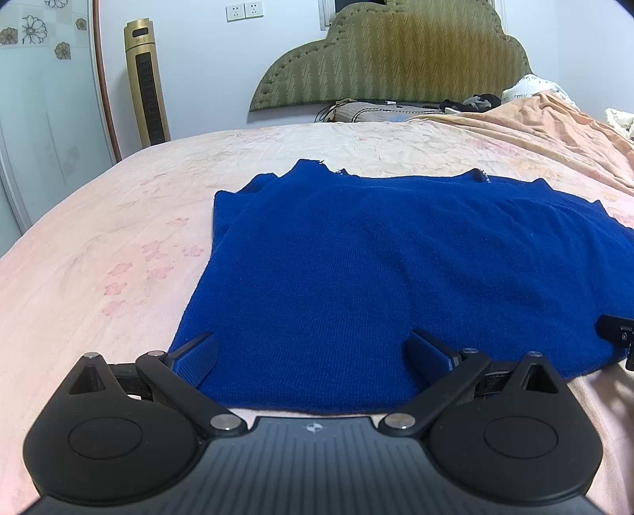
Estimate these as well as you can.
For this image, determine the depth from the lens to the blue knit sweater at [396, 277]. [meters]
0.170 metres.
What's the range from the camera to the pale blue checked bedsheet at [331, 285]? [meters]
The camera can't see the pale blue checked bedsheet from here.
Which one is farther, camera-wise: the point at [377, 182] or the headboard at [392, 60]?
The headboard at [392, 60].
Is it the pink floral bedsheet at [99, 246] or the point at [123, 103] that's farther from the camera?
The point at [123, 103].
